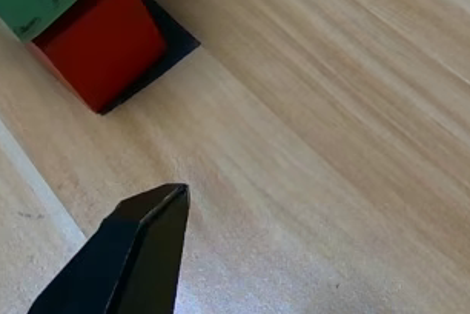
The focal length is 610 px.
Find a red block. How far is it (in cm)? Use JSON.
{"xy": [100, 40], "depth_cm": 22.4}
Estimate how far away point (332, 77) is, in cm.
23.5
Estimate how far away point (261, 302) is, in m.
0.198
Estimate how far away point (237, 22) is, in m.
0.256
